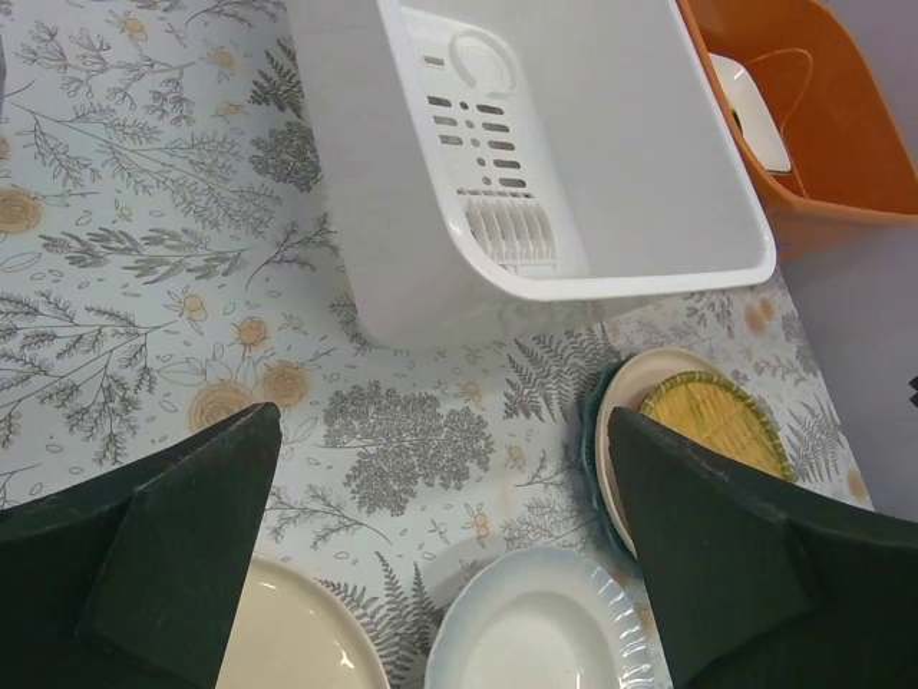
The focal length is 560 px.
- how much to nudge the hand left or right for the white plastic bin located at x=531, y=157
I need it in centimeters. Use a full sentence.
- Measured sideways from the fingers, the position of the white plastic bin located at x=531, y=157 is 7 cm right.
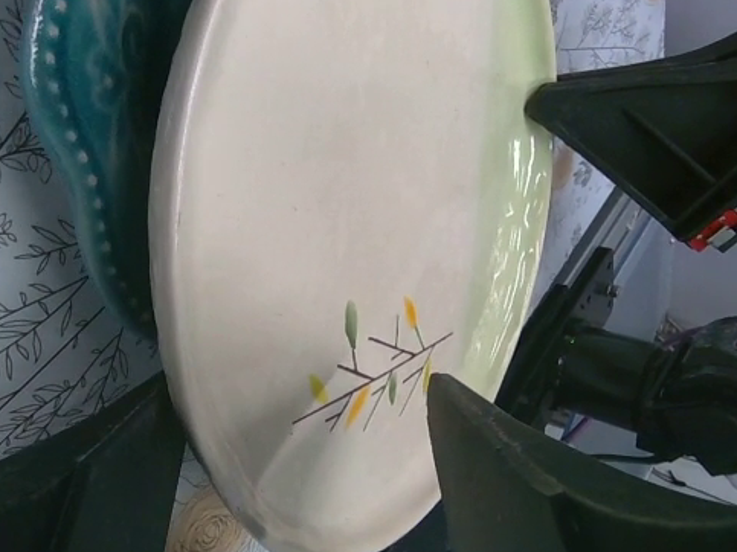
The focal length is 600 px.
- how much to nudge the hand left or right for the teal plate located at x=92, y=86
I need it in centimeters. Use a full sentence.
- Measured sideways from the fingers, the position of the teal plate located at x=92, y=86 is 4 cm left.
